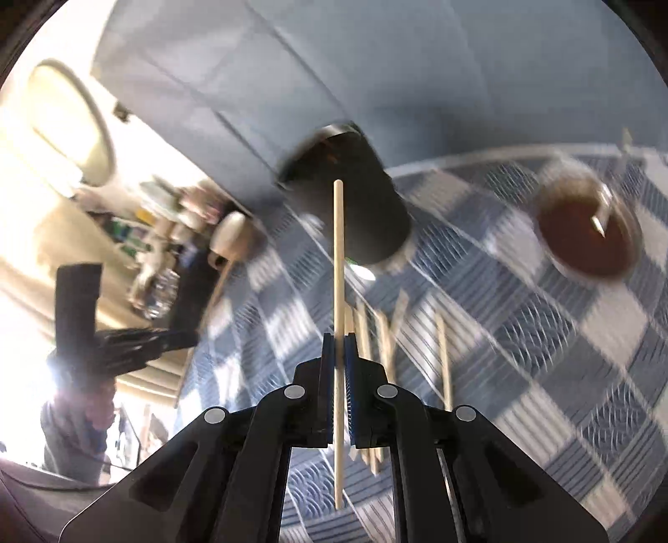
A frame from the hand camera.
- Need to know the nearer one: pixel (165, 280) or pixel (377, 192).
A: pixel (165, 280) B: pixel (377, 192)
- B
- Work out how far pixel (170, 89) is from the camera's viewpoint.
A: 29.5 cm B: 17.3 cm C: 50.4 cm D: 86.0 cm
- A
- how far away is pixel (327, 60) from the camera in this shot
A: 24.1 cm B: 49.7 cm C: 102.4 cm
- A
- Is pixel (231, 183) less than 100 cm out from the lens?
A: Yes B: No
- A
